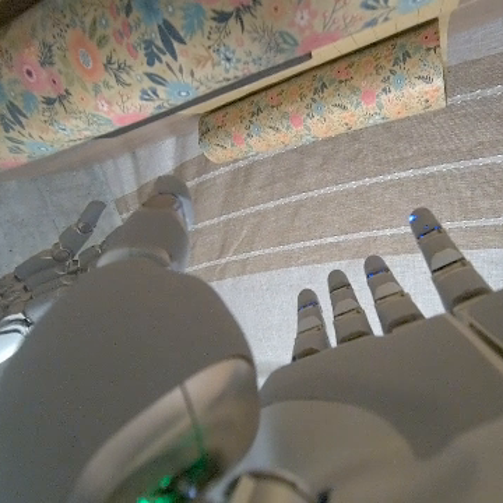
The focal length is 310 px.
| the wrapping paper at 379,85 end-to-end length | 428mm |
